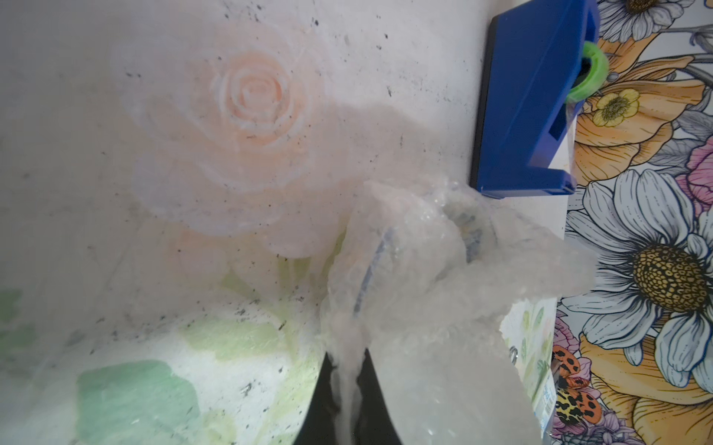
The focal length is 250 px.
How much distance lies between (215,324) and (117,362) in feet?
0.104

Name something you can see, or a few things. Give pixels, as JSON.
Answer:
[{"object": "small round ceramic bowl", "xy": [469, 230]}]

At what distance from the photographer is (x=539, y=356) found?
436mm

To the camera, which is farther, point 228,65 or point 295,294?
point 295,294

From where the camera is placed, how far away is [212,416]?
0.360 feet

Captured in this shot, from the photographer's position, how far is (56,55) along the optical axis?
0.237ft

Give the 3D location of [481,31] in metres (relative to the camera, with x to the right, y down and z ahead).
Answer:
(0.115, -0.151, 0.217)

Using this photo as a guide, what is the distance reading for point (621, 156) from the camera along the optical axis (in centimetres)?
46.2

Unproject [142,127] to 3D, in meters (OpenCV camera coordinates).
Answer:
(-0.071, -0.029, 0.086)

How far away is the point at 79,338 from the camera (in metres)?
0.082

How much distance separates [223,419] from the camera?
0.113 metres

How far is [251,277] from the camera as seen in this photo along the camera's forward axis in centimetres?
11.4

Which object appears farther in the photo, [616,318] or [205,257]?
[616,318]

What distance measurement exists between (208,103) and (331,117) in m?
0.057

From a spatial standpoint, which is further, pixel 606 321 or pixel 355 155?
pixel 606 321

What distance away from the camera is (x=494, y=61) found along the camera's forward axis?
217 millimetres

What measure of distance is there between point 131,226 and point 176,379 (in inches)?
2.37

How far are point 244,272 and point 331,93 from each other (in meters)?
0.093
